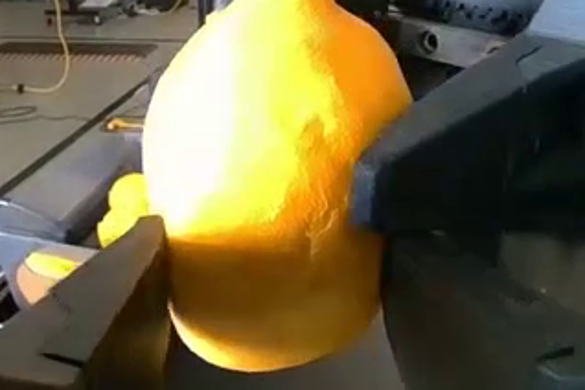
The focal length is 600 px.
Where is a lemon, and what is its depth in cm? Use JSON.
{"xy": [265, 168], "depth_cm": 9.4}
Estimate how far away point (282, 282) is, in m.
0.097
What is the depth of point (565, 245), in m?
0.509
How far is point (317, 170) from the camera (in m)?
0.094
